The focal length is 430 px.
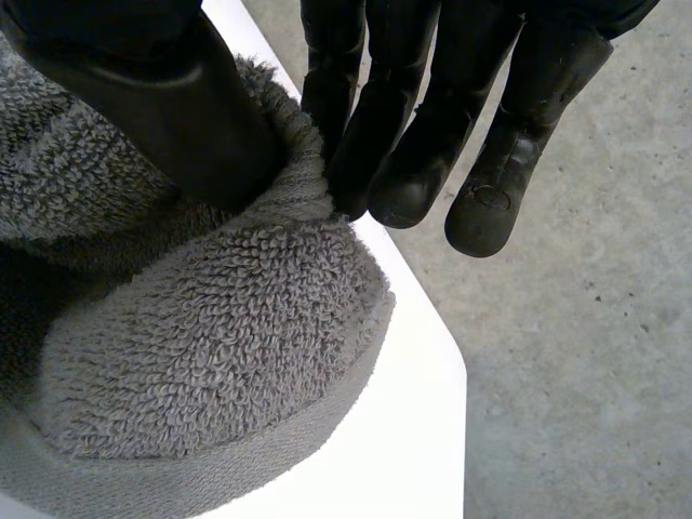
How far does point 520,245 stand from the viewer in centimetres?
60.4

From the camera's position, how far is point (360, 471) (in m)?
0.296

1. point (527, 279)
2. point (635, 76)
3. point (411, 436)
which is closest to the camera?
point (411, 436)

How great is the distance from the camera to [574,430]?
2.175ft

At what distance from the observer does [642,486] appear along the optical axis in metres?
0.658

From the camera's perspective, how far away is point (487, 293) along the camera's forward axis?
637mm

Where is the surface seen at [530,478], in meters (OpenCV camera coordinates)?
(0.317, 0.375, 0.711)

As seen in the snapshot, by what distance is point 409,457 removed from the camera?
1.203 ft

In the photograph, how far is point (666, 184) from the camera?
1.743 feet

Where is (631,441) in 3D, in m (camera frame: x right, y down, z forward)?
(0.441, 0.283, 0.642)

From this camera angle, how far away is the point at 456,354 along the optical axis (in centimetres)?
65.0

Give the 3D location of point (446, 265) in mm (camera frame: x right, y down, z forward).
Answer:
(156, 14, 642)

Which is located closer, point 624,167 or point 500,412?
point 624,167

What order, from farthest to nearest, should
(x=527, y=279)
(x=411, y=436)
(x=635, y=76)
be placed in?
(x=527, y=279), (x=635, y=76), (x=411, y=436)

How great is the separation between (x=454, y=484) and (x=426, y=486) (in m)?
0.065

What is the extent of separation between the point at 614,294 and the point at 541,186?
0.605 ft

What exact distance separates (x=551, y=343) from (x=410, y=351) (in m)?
0.272

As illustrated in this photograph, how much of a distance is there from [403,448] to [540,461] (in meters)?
0.460

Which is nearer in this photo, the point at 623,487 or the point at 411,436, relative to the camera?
the point at 411,436

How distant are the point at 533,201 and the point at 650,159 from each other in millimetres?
143

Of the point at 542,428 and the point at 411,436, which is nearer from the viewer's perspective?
the point at 411,436

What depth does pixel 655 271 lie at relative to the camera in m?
0.564

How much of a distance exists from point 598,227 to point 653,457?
374 mm
